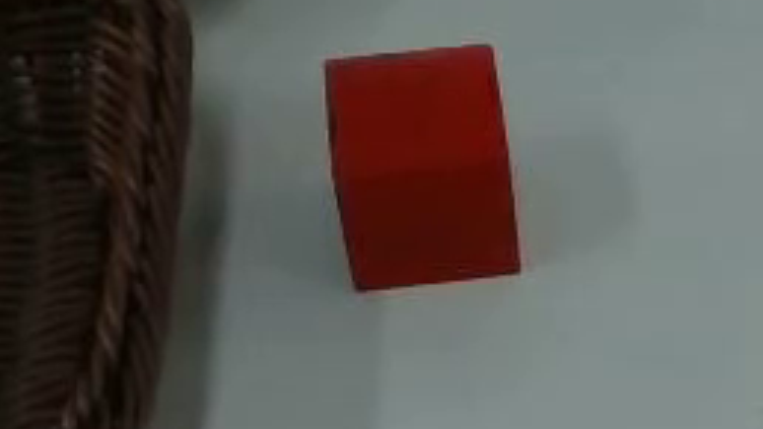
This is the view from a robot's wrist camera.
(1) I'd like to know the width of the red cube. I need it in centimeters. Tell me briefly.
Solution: That'd be about 4.7 centimetres.
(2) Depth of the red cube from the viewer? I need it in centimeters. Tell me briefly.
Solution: The depth is 49.7 centimetres.
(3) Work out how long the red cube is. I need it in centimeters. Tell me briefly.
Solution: Roughly 6.6 centimetres at its longest.
